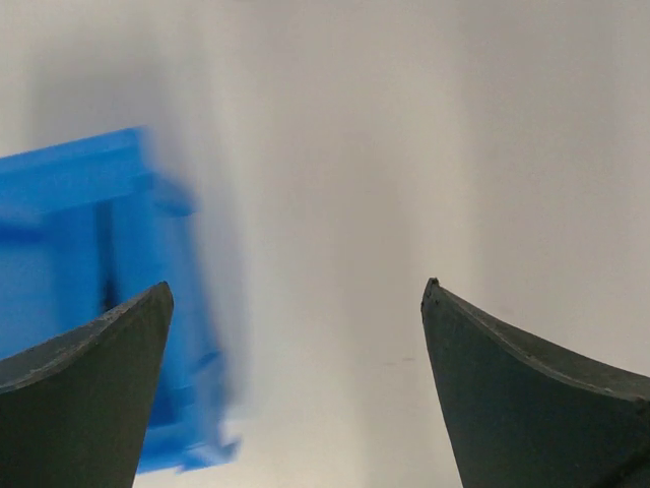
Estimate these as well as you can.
**Would you say the surface at (574, 247) lies more than 890 mm from where the camera is? (yes/no)**
No

**At what distance from the camera does the blurred bin @ (40, 254) appear? Tell me briefly.**
Close to 348 mm.

**camera to the surface at (35, 327) longer than camera to the surface at (2, 382)? (yes/no)**
Yes

